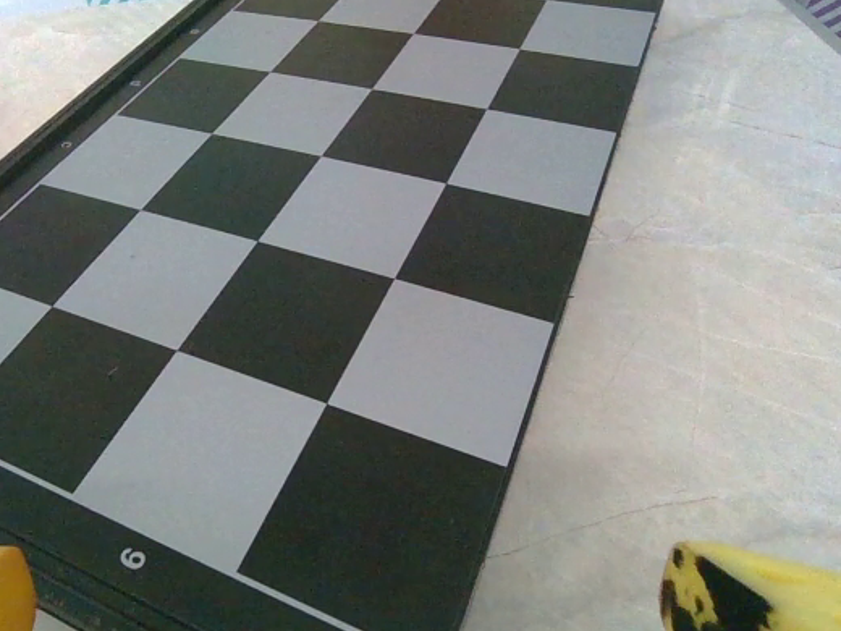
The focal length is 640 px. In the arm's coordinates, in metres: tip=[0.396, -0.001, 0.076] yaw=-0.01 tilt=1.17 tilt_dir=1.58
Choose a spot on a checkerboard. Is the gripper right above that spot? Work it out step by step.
Checkerboard: pixel (311, 272)
Going straight down, the gripper lands at: (354, 627)
Offset right in the picture ≈ -0.008 m
Offset up in the picture ≈ 0.087 m
Picture right, in the arm's axes = (cos(yaw), sin(yaw)) = (cos(-0.01), sin(-0.01)) = (1.000, -0.010)
Picture up, in the arm's axes = (-sin(yaw), cos(yaw)) = (0.010, 1.000)
Move = offset right × picture right + offset up × picture up = -0.008 × (1.000, -0.010) + 0.087 × (0.010, 1.000) = (-0.007, 0.087) m
Target = tip + move = (0.396, -0.001) + (-0.007, 0.087) = (0.389, 0.086) m
Distance to move = √((-0.007)² + 0.087²) = 0.087 m
Lined up (within 0.02 m)? 0.087 ≥ 0.02, so no
